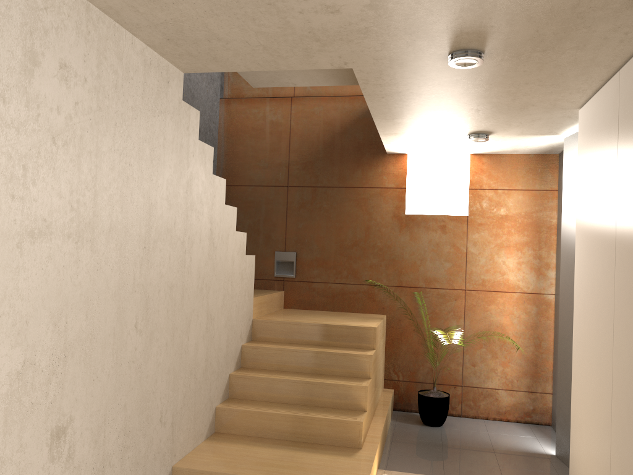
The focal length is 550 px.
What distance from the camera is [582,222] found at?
3.45 m

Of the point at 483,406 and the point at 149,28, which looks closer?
the point at 149,28

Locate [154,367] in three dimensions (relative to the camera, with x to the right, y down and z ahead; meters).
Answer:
(-0.88, 0.71, 3.00)

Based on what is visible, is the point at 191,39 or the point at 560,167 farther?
the point at 560,167

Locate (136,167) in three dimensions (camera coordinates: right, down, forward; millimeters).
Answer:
(-901, -349, 2749)

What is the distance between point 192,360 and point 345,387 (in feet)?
3.77

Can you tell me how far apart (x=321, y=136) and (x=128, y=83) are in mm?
3128

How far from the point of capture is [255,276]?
5.69m

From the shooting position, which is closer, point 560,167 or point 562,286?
point 562,286

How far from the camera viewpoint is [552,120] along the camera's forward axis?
13.0 feet

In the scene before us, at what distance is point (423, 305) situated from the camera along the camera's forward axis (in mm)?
5336

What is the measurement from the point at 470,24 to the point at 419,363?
12.0ft

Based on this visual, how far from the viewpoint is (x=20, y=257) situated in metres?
1.99

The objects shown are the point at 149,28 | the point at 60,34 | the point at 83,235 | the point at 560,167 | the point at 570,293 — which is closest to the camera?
the point at 60,34

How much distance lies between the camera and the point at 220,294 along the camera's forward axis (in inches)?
154

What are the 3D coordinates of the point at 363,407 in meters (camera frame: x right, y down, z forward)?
(0.33, 1.22, 3.93)

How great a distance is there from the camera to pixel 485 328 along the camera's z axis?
205 inches

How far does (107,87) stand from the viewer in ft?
8.13

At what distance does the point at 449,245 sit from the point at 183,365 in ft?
9.71

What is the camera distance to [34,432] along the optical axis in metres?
2.09

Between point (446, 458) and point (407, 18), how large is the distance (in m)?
3.20

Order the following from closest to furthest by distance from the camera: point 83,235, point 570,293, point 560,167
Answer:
1. point 83,235
2. point 570,293
3. point 560,167

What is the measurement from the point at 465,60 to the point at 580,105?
125cm
